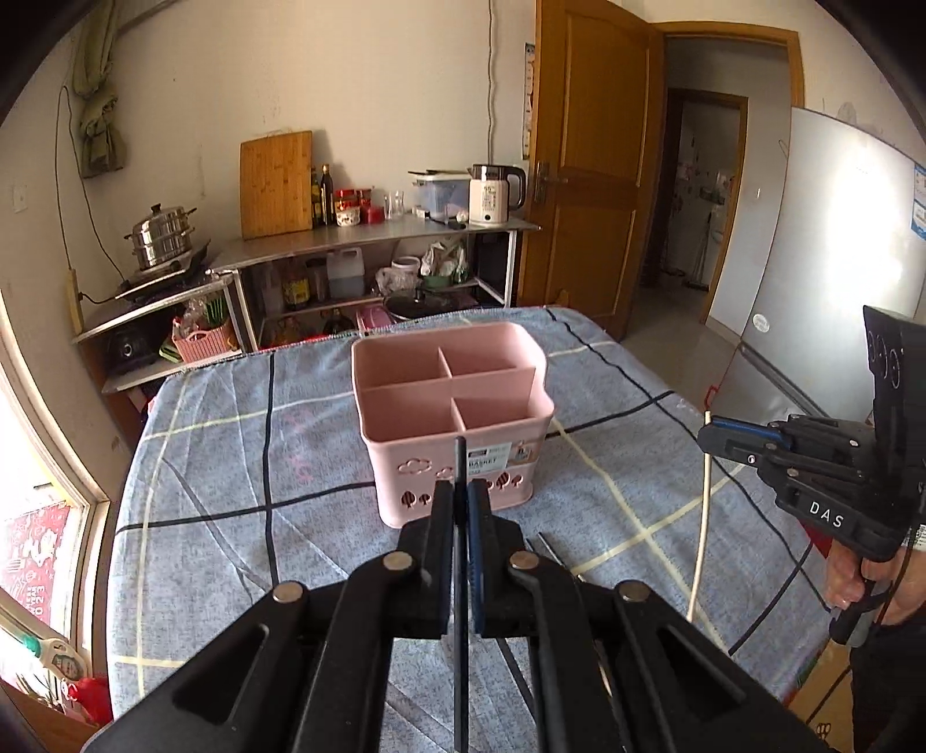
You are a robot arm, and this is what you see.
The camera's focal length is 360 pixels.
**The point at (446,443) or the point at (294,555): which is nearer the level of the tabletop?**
The point at (294,555).

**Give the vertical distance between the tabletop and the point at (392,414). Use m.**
Roughly 0.094 m.

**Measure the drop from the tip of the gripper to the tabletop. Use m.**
Roughly 0.171 m.

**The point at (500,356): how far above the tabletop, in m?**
Roughly 0.105 m.

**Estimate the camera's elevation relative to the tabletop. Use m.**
Roughly 0.281 m.

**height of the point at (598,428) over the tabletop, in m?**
Roughly 0.000 m.

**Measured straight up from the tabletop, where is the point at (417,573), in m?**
Roughly 0.200 m.

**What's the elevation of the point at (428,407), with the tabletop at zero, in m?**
Roughly 0.094 m.

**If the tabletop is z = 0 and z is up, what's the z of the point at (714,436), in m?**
Roughly 0.162 m.

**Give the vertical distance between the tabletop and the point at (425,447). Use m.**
Roughly 0.094 m.

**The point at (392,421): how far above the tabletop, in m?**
Roughly 0.087 m.

